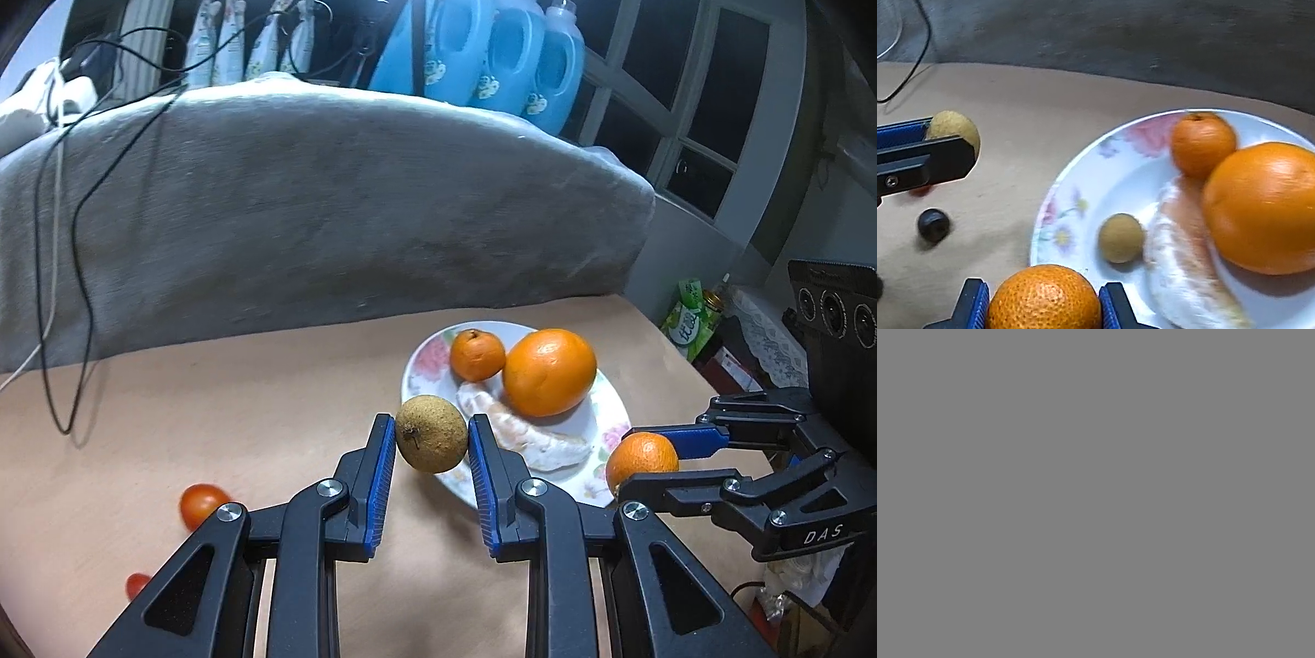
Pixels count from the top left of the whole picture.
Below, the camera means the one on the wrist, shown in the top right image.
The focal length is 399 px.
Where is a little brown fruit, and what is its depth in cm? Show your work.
Location: (1121, 238)
Opposite edges: (1121, 213), (1121, 265)
Size in pixels = 265 - 213 = 52 px
Real size: about 2.7 cm
Depth = focal length * real size / size in pixels = 399 * 2.7 / 52 = 20.7 cm
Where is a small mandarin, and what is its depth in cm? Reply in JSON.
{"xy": [1201, 144], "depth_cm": 19.9}
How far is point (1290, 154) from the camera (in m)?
0.155
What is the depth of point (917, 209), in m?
0.291
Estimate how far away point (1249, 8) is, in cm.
21.1
